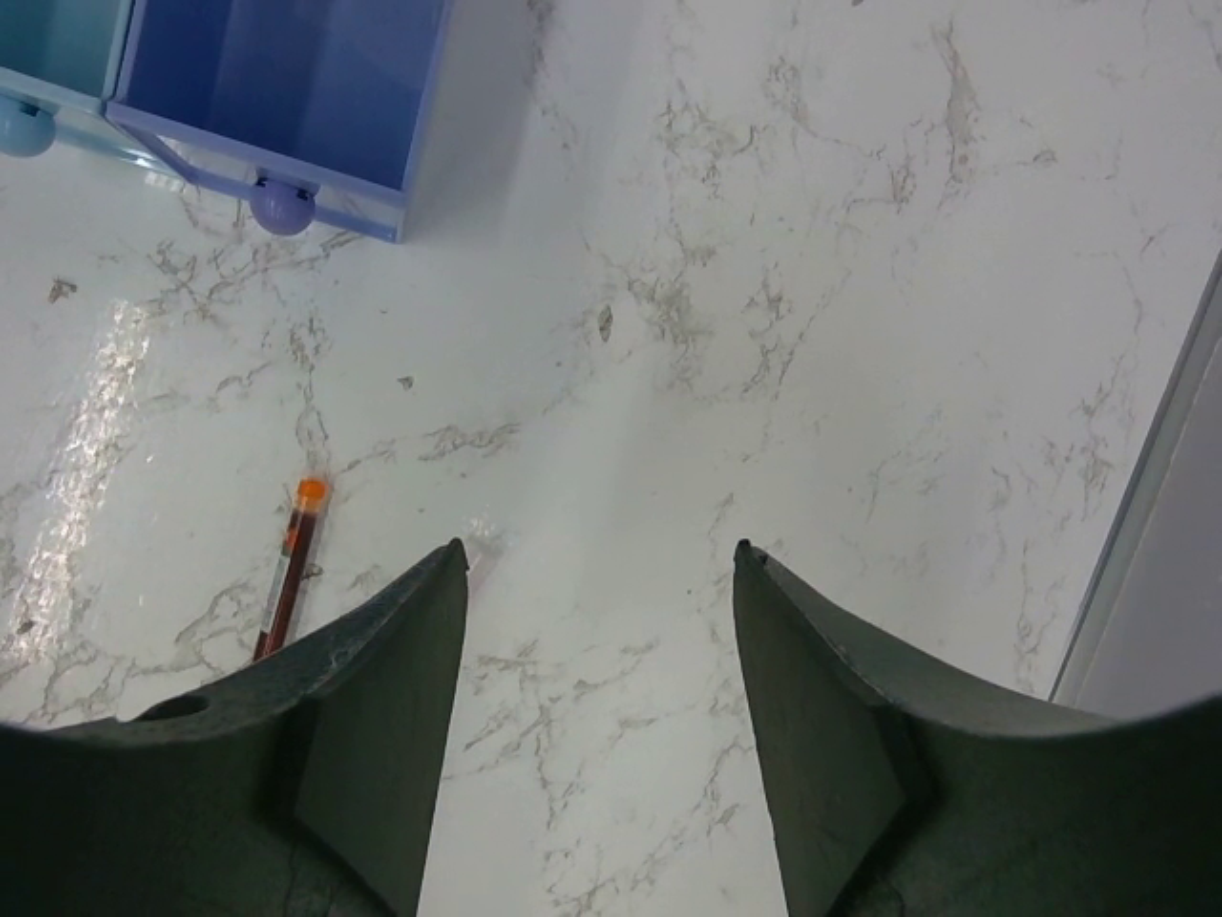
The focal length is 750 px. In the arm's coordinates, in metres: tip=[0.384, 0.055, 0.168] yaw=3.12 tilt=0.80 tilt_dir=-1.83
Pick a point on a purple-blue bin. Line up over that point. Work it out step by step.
Purple-blue bin: pixel (287, 106)
Going straight down, the gripper lands at: (511, 479)
Offset right in the image: about -0.077 m
Offset up in the image: about 0.135 m
Image right, in the arm's axes = (cos(yaw), sin(yaw)) = (cos(3.12), sin(3.12)) = (-1.000, 0.022)
Image up, in the arm's axes = (-sin(yaw), cos(yaw)) = (-0.022, -1.000)
Move = offset right * image right + offset up * image up = -0.077 * (-1.000, 0.022) + 0.135 * (-0.022, -1.000) = (0.074, -0.137) m
Target = tip + move = (0.384, 0.055) + (0.074, -0.137) = (0.458, -0.082) m
Length of the move = sqrt(0.074^2 + (-0.137)^2) = 0.156 m
Already lined up (within 0.02 m)? 0.156 >= 0.02, so no
